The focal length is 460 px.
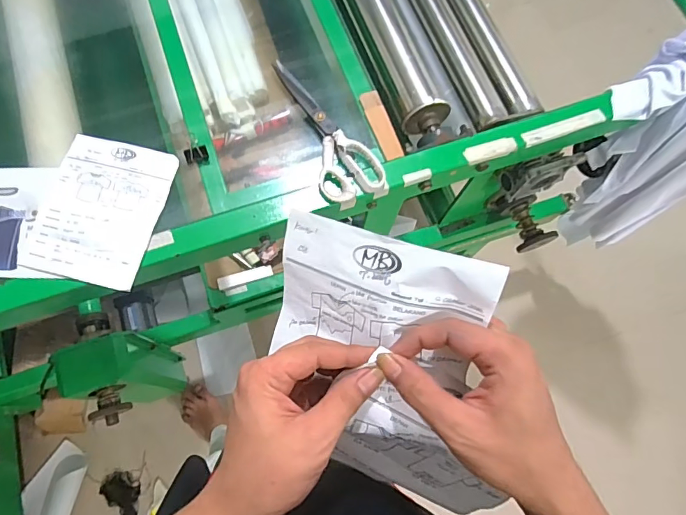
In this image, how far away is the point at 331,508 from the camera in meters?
0.36

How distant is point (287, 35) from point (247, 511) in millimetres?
1091

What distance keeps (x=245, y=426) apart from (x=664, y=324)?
177.6 cm

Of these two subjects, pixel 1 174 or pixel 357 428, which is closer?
pixel 357 428

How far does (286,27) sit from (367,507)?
1.06 metres

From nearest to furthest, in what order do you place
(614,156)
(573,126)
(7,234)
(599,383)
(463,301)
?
(463,301), (7,234), (573,126), (614,156), (599,383)

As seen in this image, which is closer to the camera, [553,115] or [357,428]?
[357,428]

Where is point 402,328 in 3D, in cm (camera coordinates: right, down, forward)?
(3.9, 4.8, 31.9)

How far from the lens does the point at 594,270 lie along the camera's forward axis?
1.86 metres

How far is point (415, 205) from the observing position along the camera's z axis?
147.5 cm

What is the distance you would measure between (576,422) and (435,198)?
2.548 ft

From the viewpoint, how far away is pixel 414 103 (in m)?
0.68

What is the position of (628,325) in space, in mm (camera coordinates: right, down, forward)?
(1011, 244, 1769)

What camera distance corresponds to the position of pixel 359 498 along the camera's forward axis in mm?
382

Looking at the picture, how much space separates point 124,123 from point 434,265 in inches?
58.92

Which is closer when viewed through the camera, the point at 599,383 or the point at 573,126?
the point at 573,126

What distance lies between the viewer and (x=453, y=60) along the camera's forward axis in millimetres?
791

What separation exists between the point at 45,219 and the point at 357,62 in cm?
49.5

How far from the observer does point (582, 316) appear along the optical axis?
139.8 cm

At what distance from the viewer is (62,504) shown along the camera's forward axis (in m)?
1.14

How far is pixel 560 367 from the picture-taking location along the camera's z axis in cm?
140.9

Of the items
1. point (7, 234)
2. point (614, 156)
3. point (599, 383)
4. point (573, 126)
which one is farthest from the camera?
point (599, 383)

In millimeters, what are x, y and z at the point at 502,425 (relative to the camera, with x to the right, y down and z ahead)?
(92, 98, 279)
